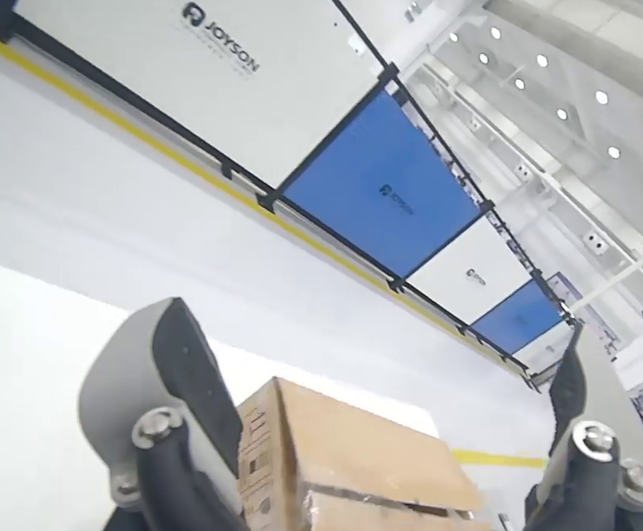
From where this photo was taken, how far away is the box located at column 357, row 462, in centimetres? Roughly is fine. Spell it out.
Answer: thirty-five centimetres
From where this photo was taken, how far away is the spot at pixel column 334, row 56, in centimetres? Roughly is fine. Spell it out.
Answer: two hundred twenty-five centimetres
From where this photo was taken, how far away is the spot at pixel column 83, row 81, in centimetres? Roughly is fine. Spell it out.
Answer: two hundred twenty centimetres
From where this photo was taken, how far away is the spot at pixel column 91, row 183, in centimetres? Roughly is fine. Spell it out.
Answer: one hundred seventy-two centimetres
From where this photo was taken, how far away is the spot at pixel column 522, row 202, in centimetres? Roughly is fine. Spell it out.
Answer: seven hundred nine centimetres
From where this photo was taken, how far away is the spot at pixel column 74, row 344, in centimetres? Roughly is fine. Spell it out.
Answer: forty-four centimetres
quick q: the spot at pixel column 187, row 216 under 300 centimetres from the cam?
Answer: yes
